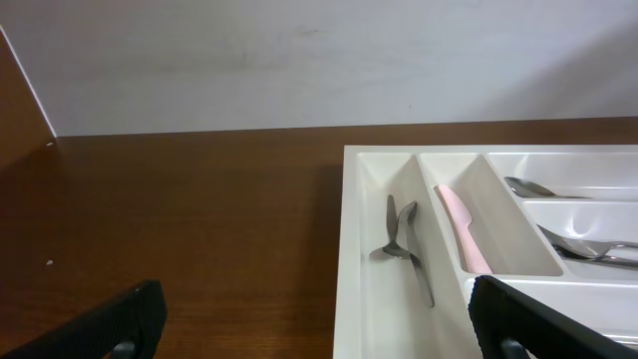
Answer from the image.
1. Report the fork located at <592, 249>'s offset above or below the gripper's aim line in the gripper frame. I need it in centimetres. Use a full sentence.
In the gripper's frame, the vertical correction needed to align with the fork located at <592, 249> is 12.6 cm down.
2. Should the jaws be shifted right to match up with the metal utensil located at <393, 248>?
yes
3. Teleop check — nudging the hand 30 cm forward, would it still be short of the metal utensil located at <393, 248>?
no
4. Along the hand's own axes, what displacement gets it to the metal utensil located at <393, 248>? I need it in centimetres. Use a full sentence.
In the tool frame, the offset from the fingertips to the metal utensil located at <393, 248> is 7.6 cm to the right, 14.0 cm down and 20.0 cm forward.
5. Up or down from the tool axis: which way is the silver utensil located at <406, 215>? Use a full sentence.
For pointing at the silver utensil located at <406, 215>, the required vertical shift in the gripper's own frame is down.
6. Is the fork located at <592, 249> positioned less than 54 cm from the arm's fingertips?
yes
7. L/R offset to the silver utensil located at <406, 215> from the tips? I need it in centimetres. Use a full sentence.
Taken left-right from the claw, the silver utensil located at <406, 215> is located 10.0 cm to the right.
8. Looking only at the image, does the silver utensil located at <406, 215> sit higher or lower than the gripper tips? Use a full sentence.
In the image, the silver utensil located at <406, 215> appears higher than the gripper tips.
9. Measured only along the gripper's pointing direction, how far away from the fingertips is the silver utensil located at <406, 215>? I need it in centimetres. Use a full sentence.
In the pointing direction, the distance still to close between the jaws and the silver utensil located at <406, 215> is 24.8 cm.
